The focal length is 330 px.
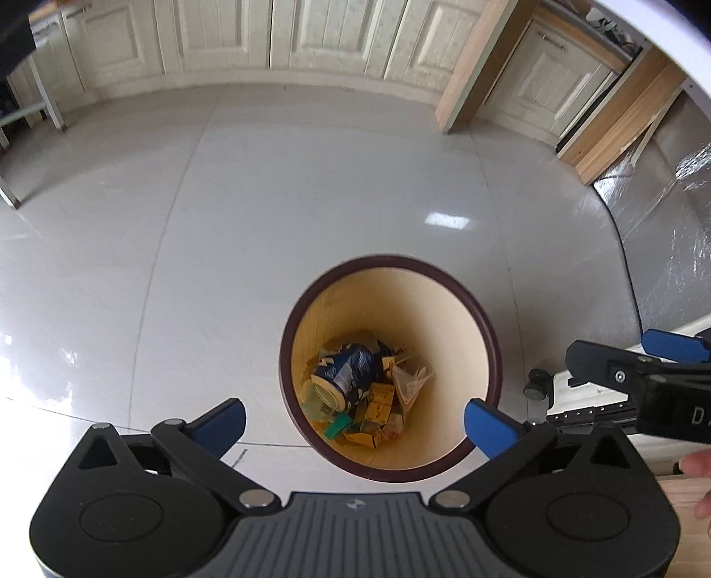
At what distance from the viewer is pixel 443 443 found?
364mm

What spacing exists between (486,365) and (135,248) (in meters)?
0.70

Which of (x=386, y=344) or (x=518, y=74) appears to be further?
(x=518, y=74)

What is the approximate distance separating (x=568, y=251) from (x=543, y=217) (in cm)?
12.6

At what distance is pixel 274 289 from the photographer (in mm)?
613

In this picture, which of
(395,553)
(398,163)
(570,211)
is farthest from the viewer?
(570,211)

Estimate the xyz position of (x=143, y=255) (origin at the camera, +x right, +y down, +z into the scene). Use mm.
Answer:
(-444, -145, 585)

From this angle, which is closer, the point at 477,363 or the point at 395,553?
the point at 395,553

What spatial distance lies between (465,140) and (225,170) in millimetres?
705

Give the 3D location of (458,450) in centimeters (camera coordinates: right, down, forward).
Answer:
(11.0, 13.3, 32.4)

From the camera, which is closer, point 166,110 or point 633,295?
point 166,110

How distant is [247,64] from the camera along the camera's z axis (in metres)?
0.74

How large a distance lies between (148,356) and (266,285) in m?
0.27

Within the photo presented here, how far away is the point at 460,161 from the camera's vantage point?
829mm

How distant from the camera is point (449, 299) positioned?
402 mm

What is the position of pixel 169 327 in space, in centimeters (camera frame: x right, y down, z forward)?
(-34.6, 0.4, 55.4)

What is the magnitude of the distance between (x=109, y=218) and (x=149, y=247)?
16.7cm

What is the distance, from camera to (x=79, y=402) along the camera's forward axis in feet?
1.54

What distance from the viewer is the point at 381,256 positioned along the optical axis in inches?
14.87

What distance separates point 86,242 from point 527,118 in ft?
4.53

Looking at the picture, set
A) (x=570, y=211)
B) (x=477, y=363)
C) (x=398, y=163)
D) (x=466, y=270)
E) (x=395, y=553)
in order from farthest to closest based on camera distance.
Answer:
(x=570, y=211) → (x=398, y=163) → (x=466, y=270) → (x=477, y=363) → (x=395, y=553)

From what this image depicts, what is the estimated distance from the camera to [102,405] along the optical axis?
18.87 inches

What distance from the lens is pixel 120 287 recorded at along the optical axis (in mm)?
555
